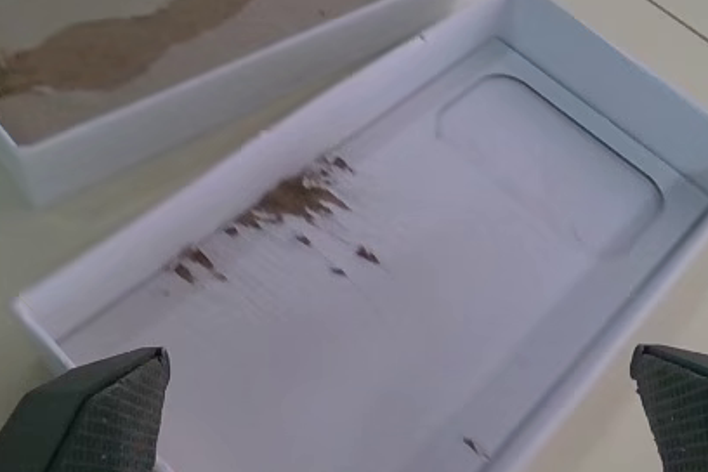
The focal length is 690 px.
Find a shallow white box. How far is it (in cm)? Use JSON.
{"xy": [380, 325], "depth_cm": 19.8}
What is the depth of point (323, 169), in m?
0.223
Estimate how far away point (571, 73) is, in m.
0.252
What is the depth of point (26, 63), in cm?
22.0
